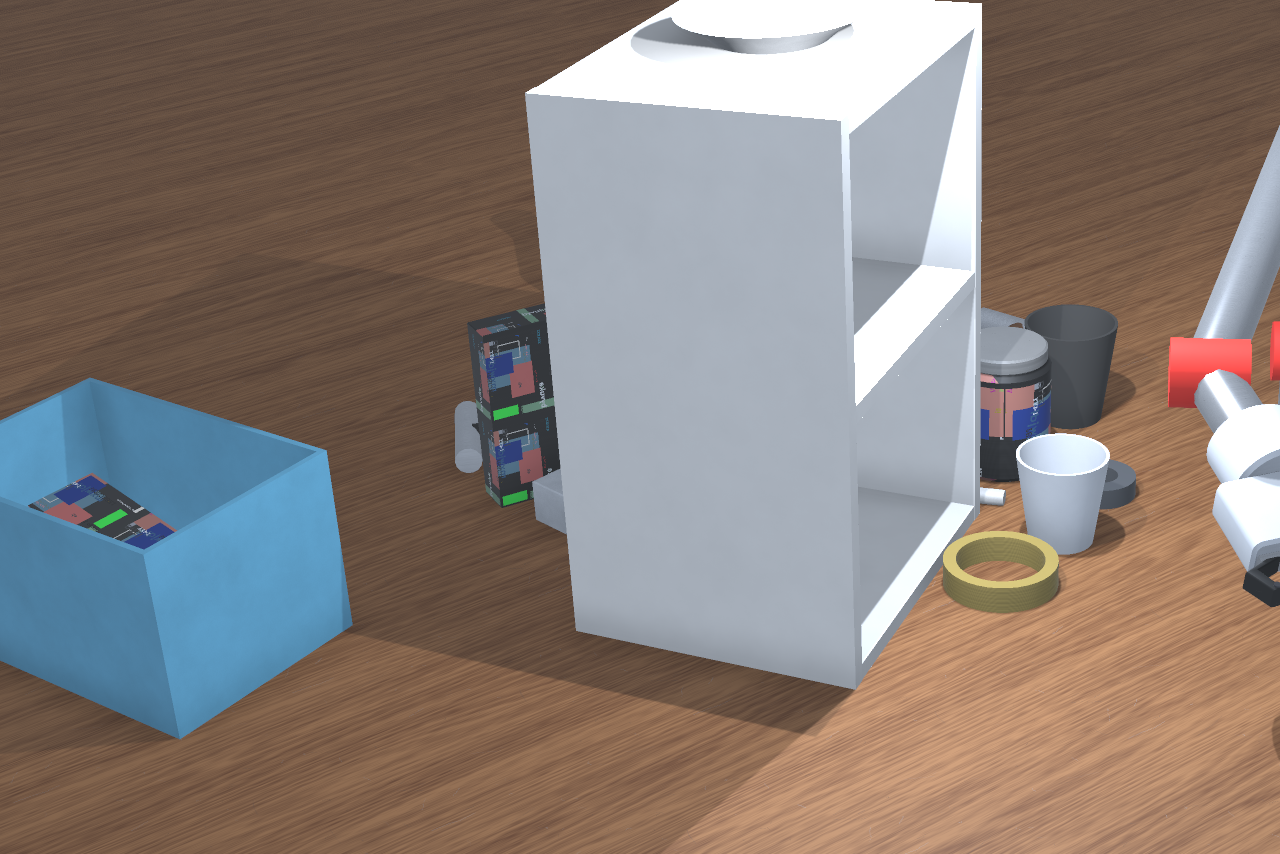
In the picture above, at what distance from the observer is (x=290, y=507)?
1.724 meters

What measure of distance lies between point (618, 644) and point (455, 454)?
1.234 ft

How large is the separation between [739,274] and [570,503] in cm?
27.7

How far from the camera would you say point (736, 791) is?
156.6 cm

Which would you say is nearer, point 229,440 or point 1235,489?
point 1235,489

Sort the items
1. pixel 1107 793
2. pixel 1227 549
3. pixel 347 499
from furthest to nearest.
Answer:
pixel 347 499, pixel 1227 549, pixel 1107 793

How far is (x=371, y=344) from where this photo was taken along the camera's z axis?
2364 mm

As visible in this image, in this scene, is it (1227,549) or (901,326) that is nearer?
(901,326)

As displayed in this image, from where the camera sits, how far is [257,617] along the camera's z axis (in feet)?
5.645

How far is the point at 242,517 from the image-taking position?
1.681 metres

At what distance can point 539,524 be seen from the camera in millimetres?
1959

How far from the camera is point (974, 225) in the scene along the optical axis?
70.25 inches

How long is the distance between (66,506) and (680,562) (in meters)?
0.527

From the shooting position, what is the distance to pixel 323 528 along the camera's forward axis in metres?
1.762

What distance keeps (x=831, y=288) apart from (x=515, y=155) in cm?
145.4

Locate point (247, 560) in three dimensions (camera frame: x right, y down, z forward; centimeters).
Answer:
(-31.7, 10.8, 169.7)

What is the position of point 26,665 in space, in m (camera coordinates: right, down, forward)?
(-0.520, 0.202, 1.781)
